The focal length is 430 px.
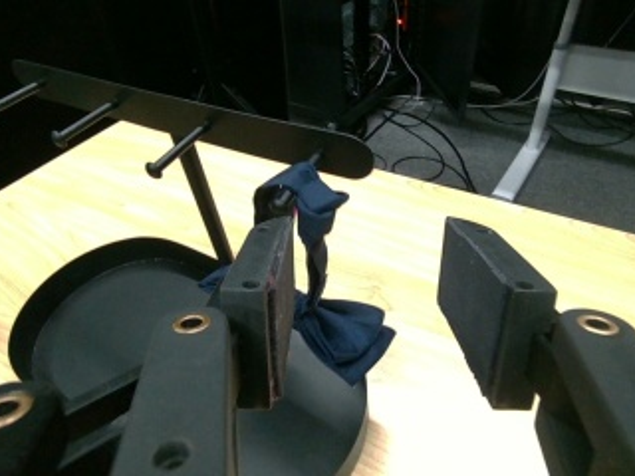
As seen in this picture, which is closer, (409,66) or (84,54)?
(84,54)

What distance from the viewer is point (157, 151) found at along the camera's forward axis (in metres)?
0.578

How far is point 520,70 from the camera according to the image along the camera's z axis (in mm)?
1781

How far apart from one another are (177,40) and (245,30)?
0.239m

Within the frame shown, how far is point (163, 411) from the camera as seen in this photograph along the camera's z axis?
0.052 meters

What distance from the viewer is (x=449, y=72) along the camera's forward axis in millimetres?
1587

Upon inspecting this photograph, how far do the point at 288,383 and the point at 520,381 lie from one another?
0.251m

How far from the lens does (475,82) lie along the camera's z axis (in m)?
1.961

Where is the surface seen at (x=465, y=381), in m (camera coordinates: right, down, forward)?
(0.104, 0.101, 0.298)

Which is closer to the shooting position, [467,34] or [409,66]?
[467,34]

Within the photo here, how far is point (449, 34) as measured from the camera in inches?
60.18

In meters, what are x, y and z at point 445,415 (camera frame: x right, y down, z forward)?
(0.085, 0.118, 0.282)

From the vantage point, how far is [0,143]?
102.6 cm

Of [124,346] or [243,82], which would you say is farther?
[243,82]

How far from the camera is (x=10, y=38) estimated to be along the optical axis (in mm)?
980

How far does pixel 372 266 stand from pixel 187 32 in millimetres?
1270

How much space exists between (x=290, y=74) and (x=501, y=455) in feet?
5.161
